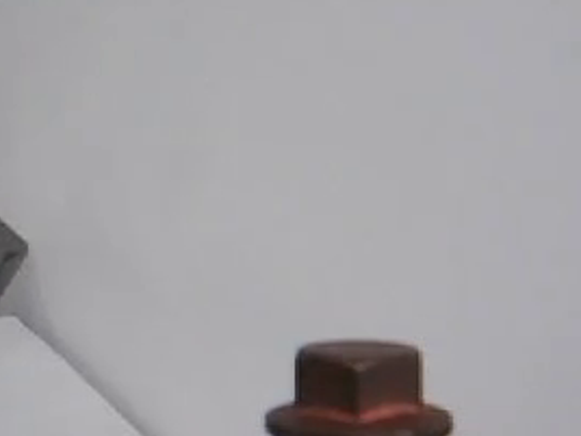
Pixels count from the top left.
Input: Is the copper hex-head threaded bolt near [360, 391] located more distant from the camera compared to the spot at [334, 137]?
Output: No
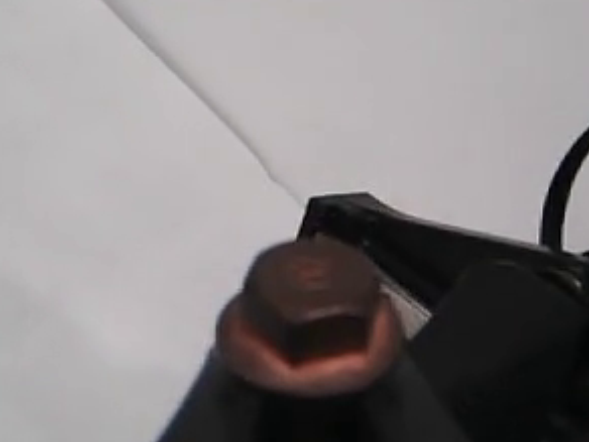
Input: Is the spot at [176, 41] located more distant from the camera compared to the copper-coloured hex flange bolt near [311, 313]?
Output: Yes
